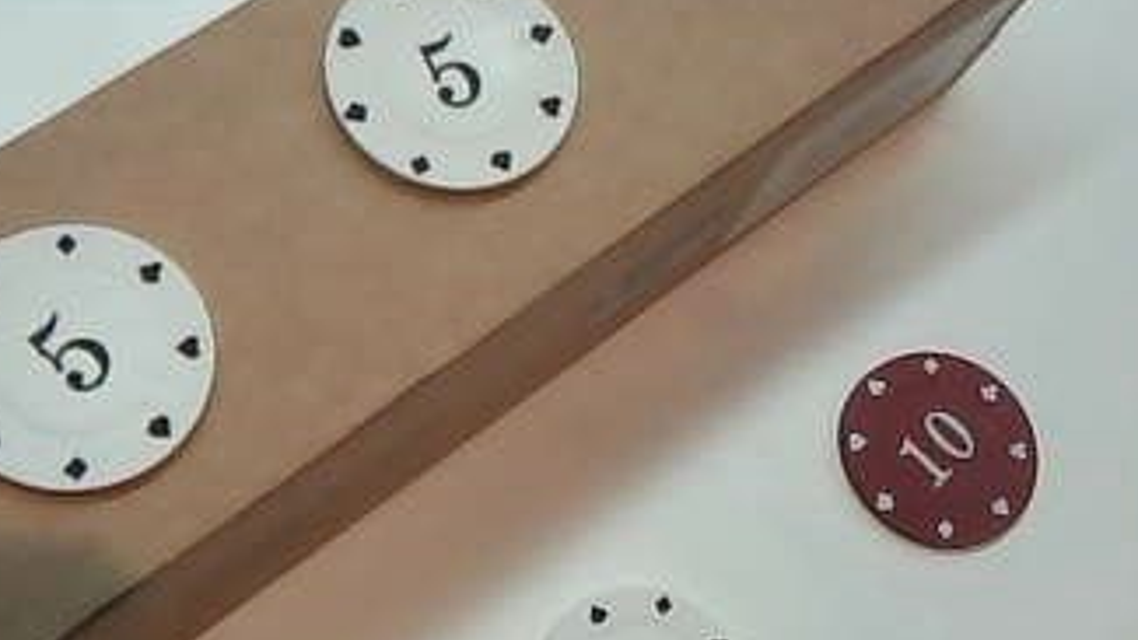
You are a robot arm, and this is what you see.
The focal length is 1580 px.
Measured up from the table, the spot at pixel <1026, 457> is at 0 inches.
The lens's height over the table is 11 inches.
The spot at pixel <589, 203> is 3 inches above the table.
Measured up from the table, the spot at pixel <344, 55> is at 3 inches.
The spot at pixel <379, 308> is 3 inches above the table.
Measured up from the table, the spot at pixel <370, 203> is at 3 inches.
